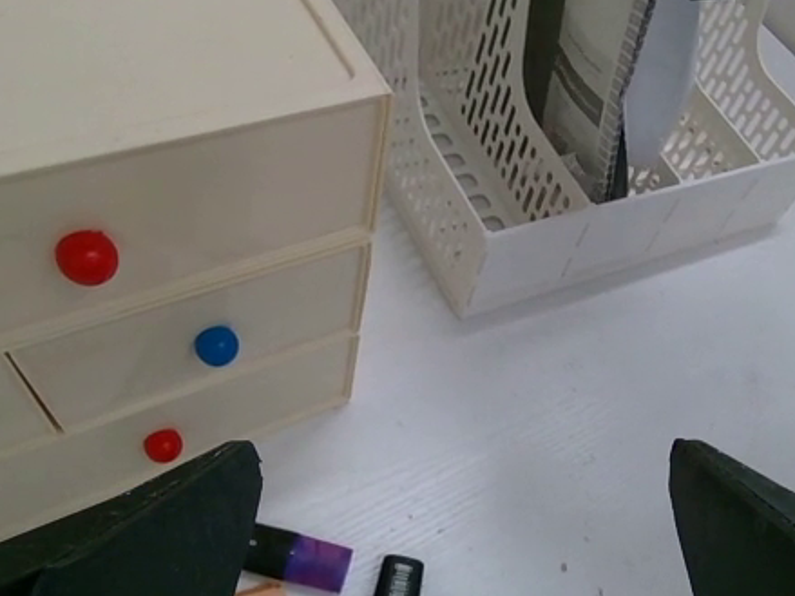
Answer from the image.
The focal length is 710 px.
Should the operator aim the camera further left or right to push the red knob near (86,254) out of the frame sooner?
right
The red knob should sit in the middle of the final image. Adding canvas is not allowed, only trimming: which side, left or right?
right
